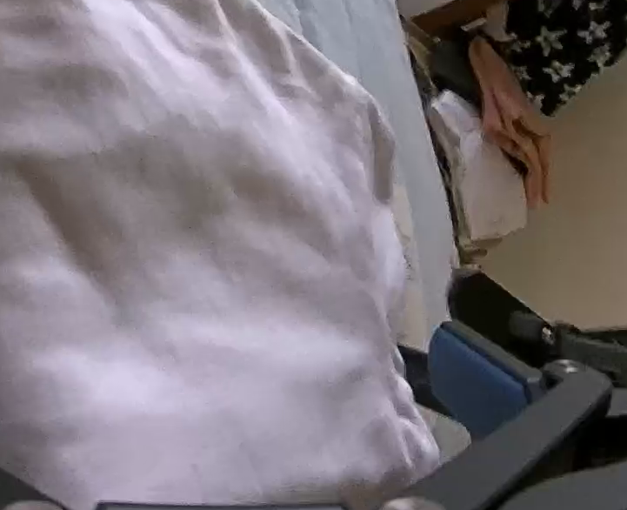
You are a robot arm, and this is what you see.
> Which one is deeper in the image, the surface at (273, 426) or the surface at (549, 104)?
The surface at (549, 104).
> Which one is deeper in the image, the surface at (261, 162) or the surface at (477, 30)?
The surface at (477, 30).
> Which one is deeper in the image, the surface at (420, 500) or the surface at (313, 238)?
The surface at (313, 238).
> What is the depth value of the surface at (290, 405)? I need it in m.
Roughly 0.184 metres.
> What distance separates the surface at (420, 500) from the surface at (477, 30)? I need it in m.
Roughly 1.213 metres.
